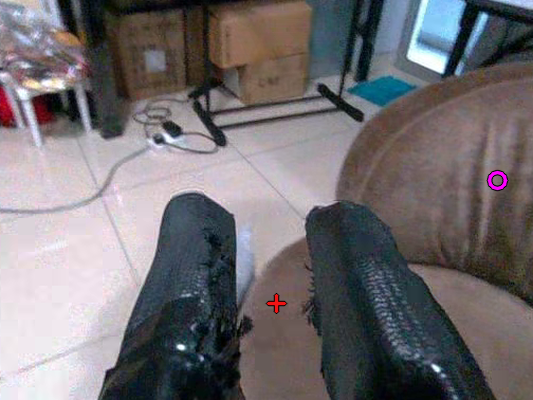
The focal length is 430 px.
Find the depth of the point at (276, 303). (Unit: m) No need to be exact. Looks like 0.64 meters.
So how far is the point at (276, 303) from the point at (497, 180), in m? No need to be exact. About 0.37 meters.
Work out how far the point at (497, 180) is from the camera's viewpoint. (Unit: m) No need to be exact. Maybe 0.65 meters.
